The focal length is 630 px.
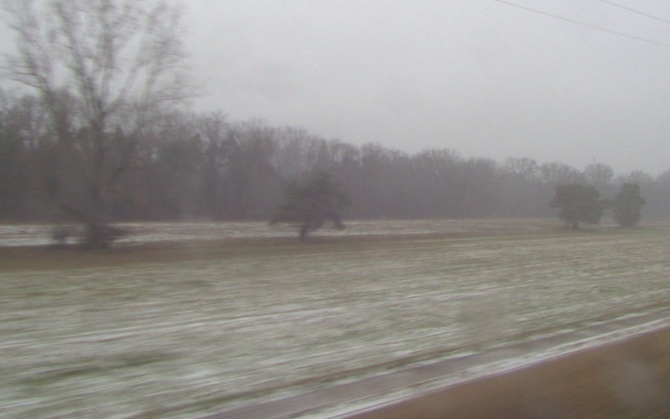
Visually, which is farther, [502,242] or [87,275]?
[502,242]

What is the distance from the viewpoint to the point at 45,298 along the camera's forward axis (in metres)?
29.4

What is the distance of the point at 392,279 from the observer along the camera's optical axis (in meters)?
40.2

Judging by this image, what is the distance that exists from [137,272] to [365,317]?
1965cm

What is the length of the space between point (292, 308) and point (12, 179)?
1237 inches

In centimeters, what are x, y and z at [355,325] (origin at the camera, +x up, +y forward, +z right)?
(-438, 2467, 80)

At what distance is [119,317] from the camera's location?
2506 centimetres

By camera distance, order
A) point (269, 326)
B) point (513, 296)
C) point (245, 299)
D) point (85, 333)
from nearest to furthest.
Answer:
1. point (85, 333)
2. point (269, 326)
3. point (245, 299)
4. point (513, 296)

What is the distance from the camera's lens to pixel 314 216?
239 ft

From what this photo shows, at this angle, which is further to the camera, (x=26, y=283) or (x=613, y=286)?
(x=613, y=286)

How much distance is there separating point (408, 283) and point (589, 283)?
11.3 m

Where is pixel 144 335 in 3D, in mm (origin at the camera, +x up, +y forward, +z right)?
(-4231, 21782, -6685)

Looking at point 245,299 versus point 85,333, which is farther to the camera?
point 245,299

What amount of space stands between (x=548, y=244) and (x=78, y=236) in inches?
2131

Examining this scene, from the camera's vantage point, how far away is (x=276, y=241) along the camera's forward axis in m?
68.5

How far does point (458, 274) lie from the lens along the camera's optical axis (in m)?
44.4

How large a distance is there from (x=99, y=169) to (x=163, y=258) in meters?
11.5

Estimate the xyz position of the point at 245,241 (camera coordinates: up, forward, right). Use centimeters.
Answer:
(-355, 7094, -1016)

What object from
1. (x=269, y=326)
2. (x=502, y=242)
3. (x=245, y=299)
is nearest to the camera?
(x=269, y=326)

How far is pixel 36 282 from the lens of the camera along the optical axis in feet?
114

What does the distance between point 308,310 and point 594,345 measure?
1182cm

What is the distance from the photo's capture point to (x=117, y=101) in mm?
56076

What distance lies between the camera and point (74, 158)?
53.5m
